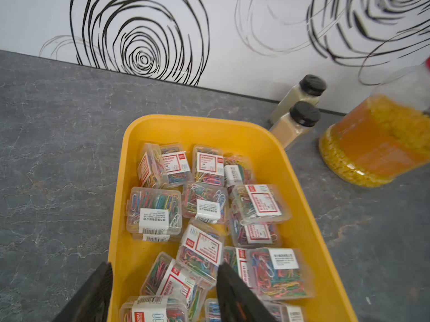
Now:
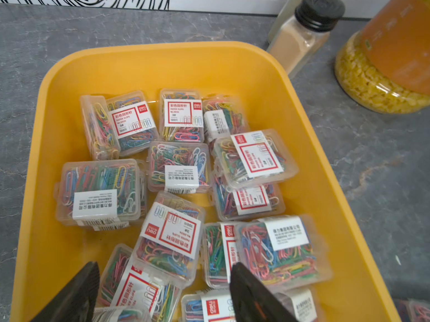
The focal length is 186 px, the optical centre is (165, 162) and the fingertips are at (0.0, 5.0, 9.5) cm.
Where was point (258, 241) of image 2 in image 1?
[263, 262]
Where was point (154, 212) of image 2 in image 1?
[190, 231]
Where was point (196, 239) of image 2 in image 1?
[220, 254]
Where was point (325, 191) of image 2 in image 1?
[310, 235]
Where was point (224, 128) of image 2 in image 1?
[239, 178]
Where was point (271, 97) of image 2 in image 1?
[272, 162]
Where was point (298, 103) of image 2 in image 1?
[291, 169]
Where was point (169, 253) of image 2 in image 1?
[201, 261]
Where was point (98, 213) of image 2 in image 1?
[156, 224]
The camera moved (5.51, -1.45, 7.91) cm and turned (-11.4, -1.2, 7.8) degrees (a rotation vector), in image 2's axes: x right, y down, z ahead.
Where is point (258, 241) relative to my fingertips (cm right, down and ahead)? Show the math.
Match in image 1: (263, 262)
Lens distortion: small, but non-square pixels can throw off triangulation
Depth by eye ~ 15.9 cm
Right of the camera ~ 7.9 cm
Down from the camera ~ 6.3 cm
Offset = (right, down, depth) - fingertips = (7.9, 6.3, 15.9) - (0.0, 5.0, 9.5) = (7.9, 1.3, 6.4) cm
If I closed now, would that point be between the fingertips? no
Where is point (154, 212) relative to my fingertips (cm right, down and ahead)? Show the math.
Match in image 1: (190, 231)
Lens distortion: small
Without the rotation = (190, 231) rotated by (11.4, 1.2, -7.8) degrees = (199, 188)
Shift in x = 199 - 154 = 45 px
Pixels from centre = 199 - 165 = 34 px
Depth = (focal length * move right - pixels from centre * move ahead) / shift = (186 * 5.51 - 34 * 7.91) / 45 = (1024.86 - 268.94) / 45 = 755.92 / 45 = 16.8 cm
Right of the camera ~ -0.9 cm
Down from the camera ~ 4.2 cm
Offset = (right, down, depth) - fingertips = (-0.9, 4.2, 16.8) - (0.0, 5.0, 9.5) = (-0.9, -0.8, 7.3) cm
If I closed now, would that point be between the fingertips? no
